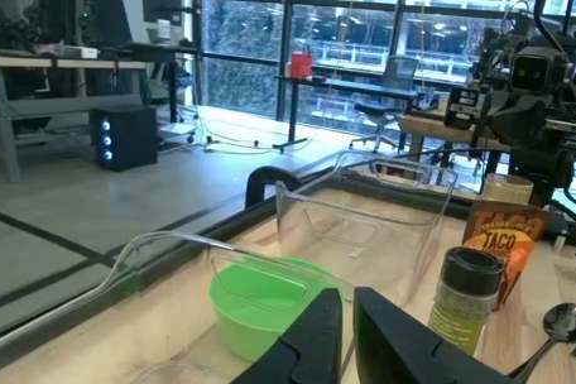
Question: Tell me whether the jaws would still fall short of the packet seen at (507, 225) once pushed 10 cm along their axis. True or false?
Answer: True

Question: How far must the arm move sideways so the gripper is aligned with the packet seen at (507, 225), in cm? Use signs: + is right.
Answer: 18.1

